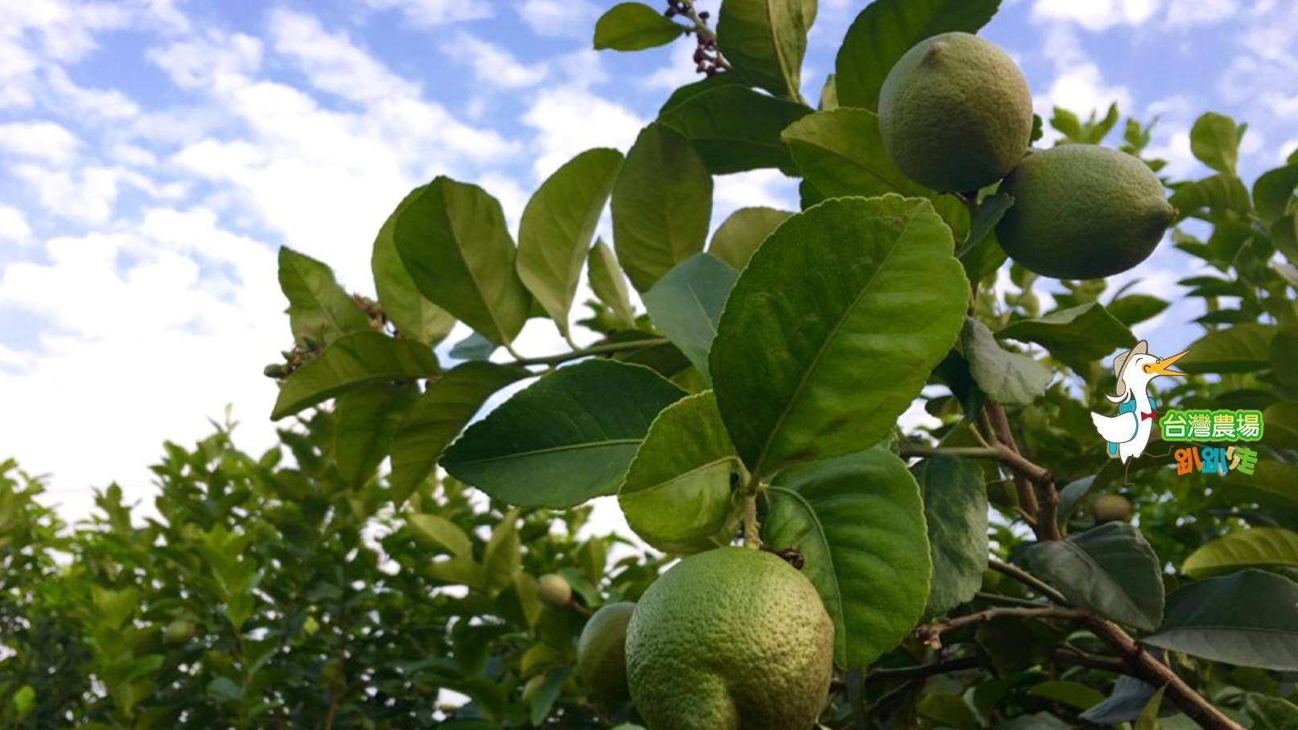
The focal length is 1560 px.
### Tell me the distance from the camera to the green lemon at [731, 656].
That's 463 millimeters.

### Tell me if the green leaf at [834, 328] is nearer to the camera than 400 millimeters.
no

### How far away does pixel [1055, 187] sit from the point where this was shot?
Roughly 615 millimeters.

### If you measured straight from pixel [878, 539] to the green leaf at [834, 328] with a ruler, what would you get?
About 69 millimeters apart.

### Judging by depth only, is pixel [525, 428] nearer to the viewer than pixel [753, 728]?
no

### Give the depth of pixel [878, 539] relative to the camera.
491 millimeters or so.

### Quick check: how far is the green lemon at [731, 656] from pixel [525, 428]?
It's about 133 millimeters.

